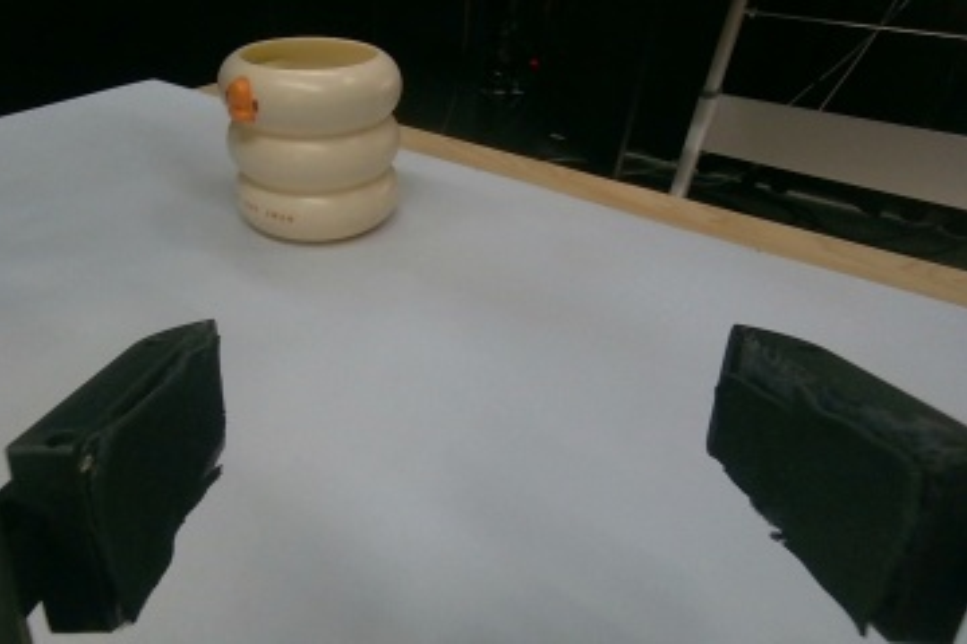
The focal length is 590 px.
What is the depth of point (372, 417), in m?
0.240
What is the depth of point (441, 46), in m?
1.533
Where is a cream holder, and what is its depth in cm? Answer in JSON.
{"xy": [310, 87], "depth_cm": 29.6}
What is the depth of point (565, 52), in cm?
182.1
